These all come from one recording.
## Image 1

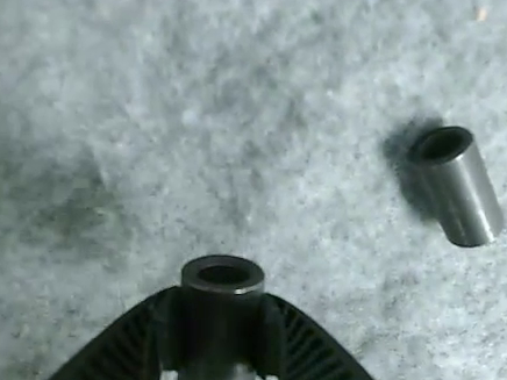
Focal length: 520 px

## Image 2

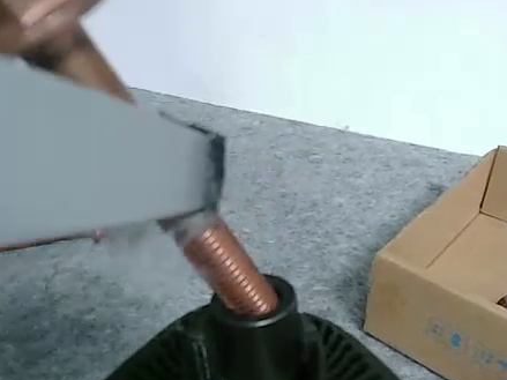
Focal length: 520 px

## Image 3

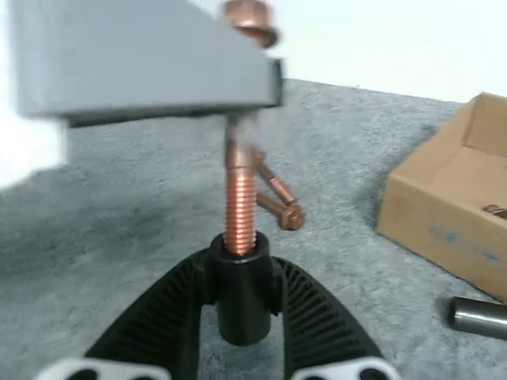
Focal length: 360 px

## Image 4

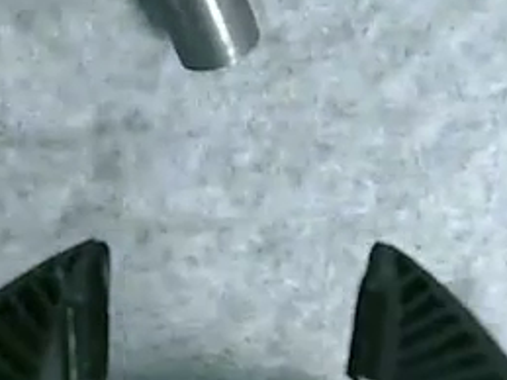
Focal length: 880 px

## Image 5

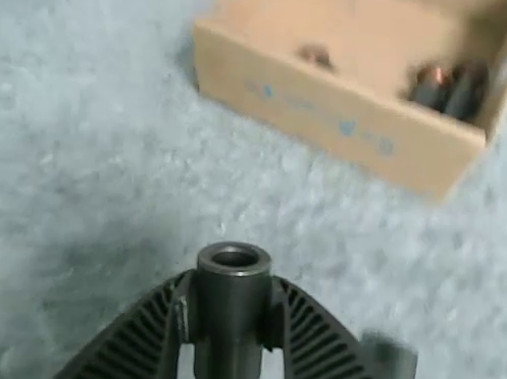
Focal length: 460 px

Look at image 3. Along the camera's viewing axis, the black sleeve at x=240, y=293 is eleven centimetres out.
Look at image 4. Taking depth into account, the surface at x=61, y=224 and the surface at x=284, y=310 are six centimetres apart.
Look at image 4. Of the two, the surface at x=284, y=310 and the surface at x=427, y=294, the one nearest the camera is the surface at x=427, y=294.
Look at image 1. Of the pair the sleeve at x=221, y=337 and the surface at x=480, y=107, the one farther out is the surface at x=480, y=107.
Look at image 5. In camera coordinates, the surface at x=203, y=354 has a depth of twelve centimetres.
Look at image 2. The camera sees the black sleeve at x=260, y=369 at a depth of eleven centimetres.
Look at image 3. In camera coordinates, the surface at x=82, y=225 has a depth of twenty-nine centimetres.
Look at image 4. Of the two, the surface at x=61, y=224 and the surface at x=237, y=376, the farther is the surface at x=237, y=376.
